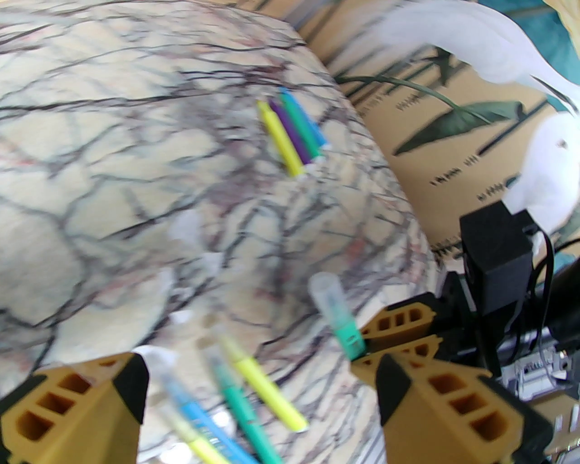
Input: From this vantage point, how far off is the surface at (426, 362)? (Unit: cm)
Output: 7
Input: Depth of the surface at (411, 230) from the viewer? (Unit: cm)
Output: 56
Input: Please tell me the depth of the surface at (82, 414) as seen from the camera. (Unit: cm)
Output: 5
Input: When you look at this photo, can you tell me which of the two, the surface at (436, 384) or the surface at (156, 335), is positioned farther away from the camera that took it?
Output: surface at (156, 335)
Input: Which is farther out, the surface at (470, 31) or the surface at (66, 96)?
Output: surface at (470, 31)
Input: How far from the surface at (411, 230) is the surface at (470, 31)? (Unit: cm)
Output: 48
